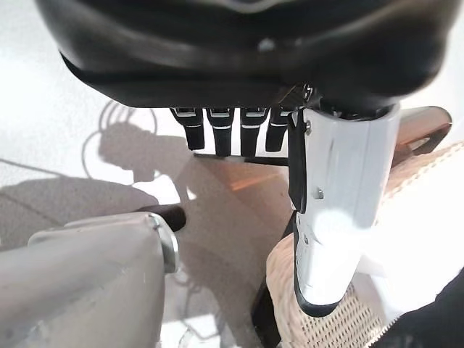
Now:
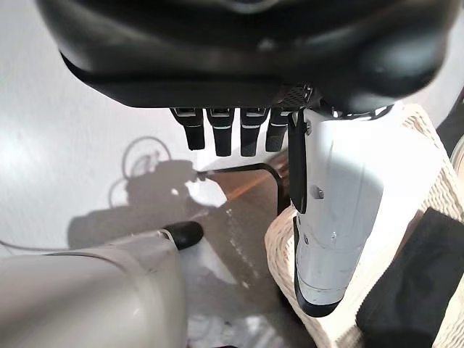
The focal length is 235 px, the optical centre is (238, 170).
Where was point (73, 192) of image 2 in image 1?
[37, 142]
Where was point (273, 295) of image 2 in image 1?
[247, 307]
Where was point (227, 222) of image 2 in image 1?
[215, 216]
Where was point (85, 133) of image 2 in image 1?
[67, 74]
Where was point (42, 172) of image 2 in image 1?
[1, 108]
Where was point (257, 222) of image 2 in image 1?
[247, 224]
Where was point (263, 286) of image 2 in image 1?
[238, 295]
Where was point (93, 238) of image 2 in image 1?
[50, 204]
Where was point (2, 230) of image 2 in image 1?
out of view
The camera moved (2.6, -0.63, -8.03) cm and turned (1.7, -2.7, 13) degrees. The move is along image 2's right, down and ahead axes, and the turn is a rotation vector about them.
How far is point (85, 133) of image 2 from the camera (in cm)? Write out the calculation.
Match in image 1: (67, 74)
Lens distortion: small
Without the rotation = (67, 74) rotated by (-1.7, 2.7, -13) degrees = (69, 123)
Shift in x = 69 - 85 = -16 px
Pixels from centre = 69 - 238 = -169 px
Depth = (focal length · move right - pixels from centre · move ahead) / shift = (235 · 2.6 - (-169) · (-8.03)) / (-16) = (611 - 1357.07) / (-16) = -746.07 / (-16) = 46.6 cm
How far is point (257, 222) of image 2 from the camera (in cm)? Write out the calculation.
Match in image 1: (247, 224)
Lens distortion: small
Without the rotation = (247, 224) rotated by (-1.7, 2.7, -13) degrees = (271, 227)
Shift in x = 271 - 257 = 14 px
Pixels from centre = 271 - 238 = 33 px
Depth = (focal length · move right - pixels from centre · move ahead) / shift = (235 · 2.6 - 33 · (-8.03)) / 14 = (611 - (-264.99)) / 14 = 875.99 / 14 = 62.6 cm
